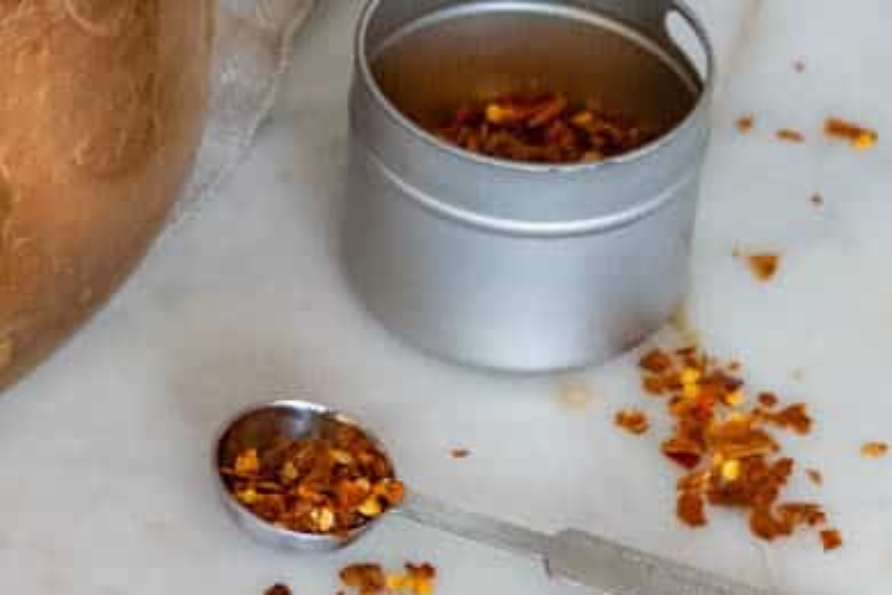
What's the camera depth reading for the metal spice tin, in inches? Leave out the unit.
30.0
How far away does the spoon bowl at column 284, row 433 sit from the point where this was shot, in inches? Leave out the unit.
30.6
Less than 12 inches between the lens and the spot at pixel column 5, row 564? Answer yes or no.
no
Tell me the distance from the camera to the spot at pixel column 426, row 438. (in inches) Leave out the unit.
30.9
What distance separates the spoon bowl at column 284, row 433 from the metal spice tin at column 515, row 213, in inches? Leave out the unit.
2.2
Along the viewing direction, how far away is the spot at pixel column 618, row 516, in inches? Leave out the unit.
30.4
